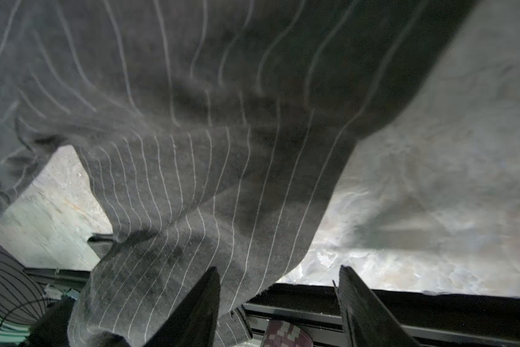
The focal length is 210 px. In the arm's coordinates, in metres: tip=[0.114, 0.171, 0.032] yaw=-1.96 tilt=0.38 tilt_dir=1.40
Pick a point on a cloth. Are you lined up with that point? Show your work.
Cloth: at (115, 78)
Going straight down, the gripper lands at: (289, 238)
Gap right in the picture ≈ -0.045 m
Gap up in the picture ≈ 0.080 m
Picture right, in the arm's axes = (cos(yaw), sin(yaw)) = (cos(-1.96), sin(-1.96)) = (-0.379, -0.925)
Picture up, in the arm's axes = (-sin(yaw), cos(yaw)) = (0.925, -0.379)
Move = gap right × picture right + gap up × picture up = -0.045 × (-0.379, -0.925) + 0.080 × (0.925, -0.379) = (0.091, 0.011) m
Target = tip + move = (0.114, 0.171) + (0.091, 0.011) = (0.205, 0.182) m
Length of the move = √(0.091² + 0.011²) = 0.092 m
Lined up (within 0.02 m)? 0.092 ≥ 0.02, so no
